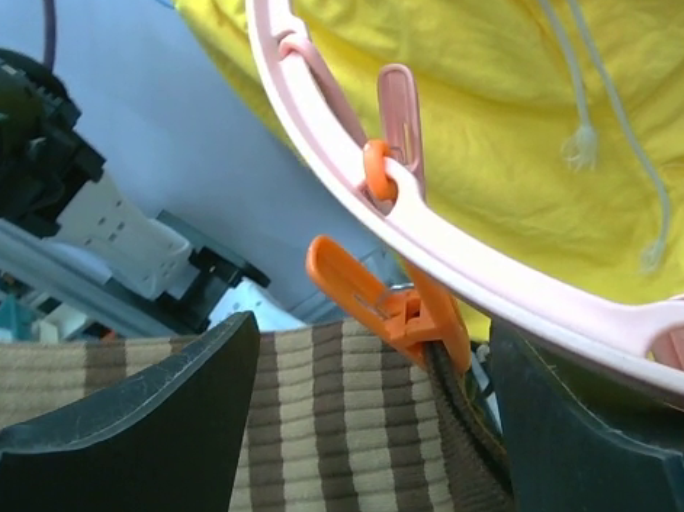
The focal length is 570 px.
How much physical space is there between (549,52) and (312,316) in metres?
0.426

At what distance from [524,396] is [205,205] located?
50.9 cm

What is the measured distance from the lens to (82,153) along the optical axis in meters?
0.358

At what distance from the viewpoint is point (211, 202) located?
58.0 cm

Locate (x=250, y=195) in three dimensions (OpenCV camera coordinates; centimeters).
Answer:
(-9.1, -6.2, 58.5)

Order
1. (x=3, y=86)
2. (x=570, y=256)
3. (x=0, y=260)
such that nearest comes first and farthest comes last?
(x=3, y=86), (x=570, y=256), (x=0, y=260)

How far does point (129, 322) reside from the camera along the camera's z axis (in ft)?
1.828

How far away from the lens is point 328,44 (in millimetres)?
356

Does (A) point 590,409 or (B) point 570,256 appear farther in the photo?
(B) point 570,256

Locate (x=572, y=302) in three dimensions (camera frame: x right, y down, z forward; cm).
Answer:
(3.7, 0.7, 8.8)

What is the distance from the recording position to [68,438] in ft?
0.246

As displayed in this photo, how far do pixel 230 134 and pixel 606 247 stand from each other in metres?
0.343

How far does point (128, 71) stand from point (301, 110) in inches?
16.01

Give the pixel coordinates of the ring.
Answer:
(538, 305)

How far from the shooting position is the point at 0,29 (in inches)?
17.59

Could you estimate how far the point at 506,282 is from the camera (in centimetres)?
9.3

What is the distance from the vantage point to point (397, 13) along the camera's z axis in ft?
1.085

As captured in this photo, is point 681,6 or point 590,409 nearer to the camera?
point 590,409
